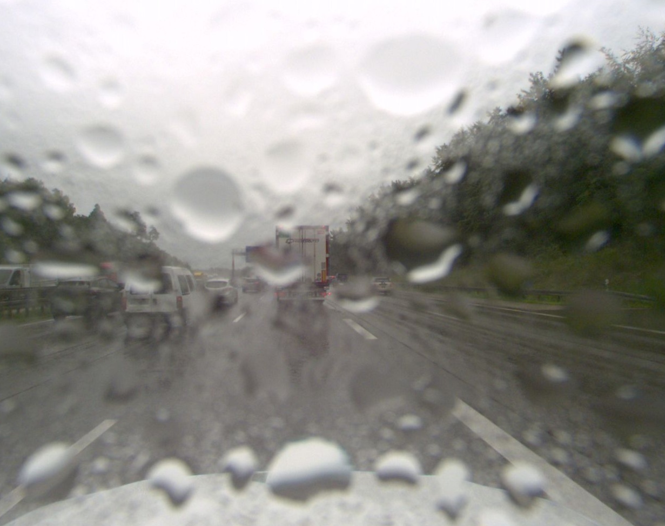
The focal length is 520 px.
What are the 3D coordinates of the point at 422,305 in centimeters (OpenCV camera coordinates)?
(437, 209, 2666)

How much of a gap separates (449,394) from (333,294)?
18.9 metres

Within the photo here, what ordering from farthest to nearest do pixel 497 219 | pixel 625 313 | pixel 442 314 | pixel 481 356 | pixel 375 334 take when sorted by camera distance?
pixel 497 219 > pixel 625 313 > pixel 442 314 > pixel 375 334 > pixel 481 356

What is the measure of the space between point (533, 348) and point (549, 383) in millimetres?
3551

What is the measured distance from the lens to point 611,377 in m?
7.98

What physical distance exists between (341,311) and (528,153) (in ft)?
87.2

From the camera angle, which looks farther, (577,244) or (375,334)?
(577,244)

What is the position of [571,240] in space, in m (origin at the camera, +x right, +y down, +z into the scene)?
(18.18, -1.67, 42.24)

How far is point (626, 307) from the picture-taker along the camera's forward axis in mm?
24302

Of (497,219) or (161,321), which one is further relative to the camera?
(497,219)

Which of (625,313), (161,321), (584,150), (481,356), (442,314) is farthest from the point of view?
(584,150)

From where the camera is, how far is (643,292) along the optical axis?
86.0 ft

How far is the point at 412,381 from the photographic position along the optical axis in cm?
762

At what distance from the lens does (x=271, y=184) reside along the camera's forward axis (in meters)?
25.1

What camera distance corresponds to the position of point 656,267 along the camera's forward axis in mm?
27422

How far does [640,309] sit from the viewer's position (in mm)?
24787

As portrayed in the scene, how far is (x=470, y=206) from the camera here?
58.0m

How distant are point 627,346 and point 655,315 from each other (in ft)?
51.9

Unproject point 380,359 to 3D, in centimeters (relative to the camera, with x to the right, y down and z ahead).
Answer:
(81, 171, 949)

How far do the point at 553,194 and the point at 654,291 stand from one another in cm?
1992

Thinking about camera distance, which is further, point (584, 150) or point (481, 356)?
point (584, 150)

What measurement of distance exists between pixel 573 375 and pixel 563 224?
35.4 m

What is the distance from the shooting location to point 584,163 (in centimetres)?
3732
